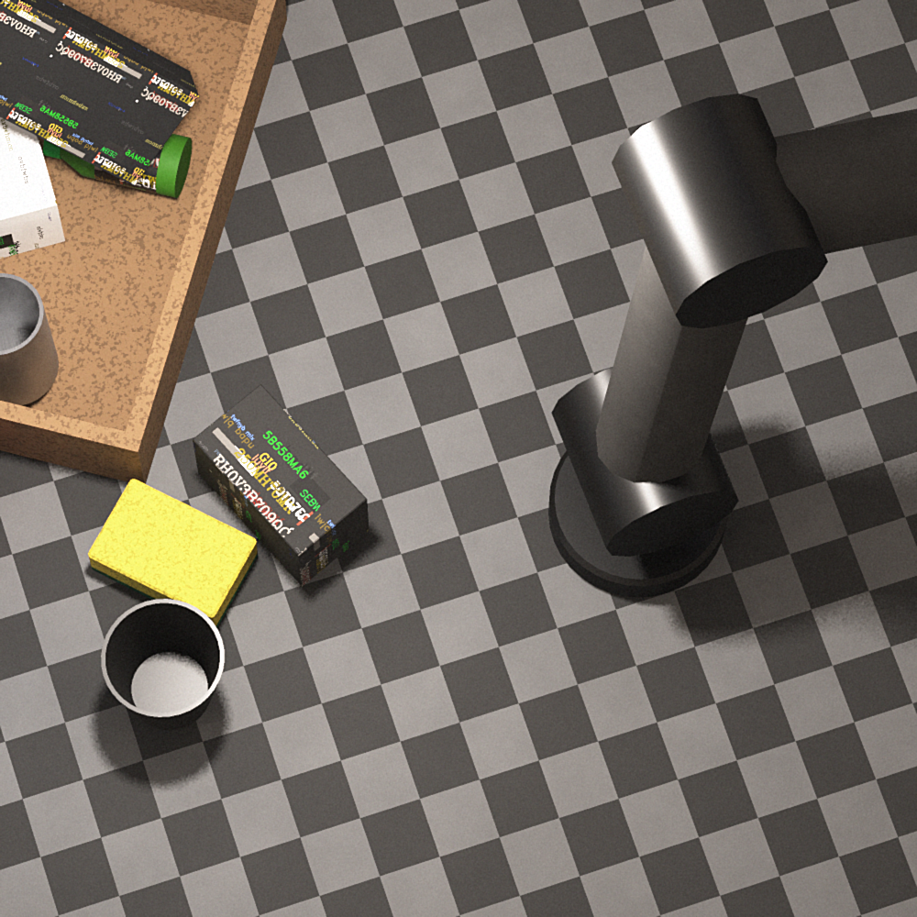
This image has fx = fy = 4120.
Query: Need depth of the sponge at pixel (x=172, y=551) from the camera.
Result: roughly 10 ft
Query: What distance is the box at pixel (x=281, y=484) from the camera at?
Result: roughly 10 ft
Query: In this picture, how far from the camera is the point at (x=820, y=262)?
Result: roughly 8 ft
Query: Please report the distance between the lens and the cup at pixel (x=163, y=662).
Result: roughly 10 ft
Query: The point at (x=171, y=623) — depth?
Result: roughly 10 ft
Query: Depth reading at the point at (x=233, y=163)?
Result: roughly 10 ft
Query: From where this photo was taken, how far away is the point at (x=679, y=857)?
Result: roughly 10 ft
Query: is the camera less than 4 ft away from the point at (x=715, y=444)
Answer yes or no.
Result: no
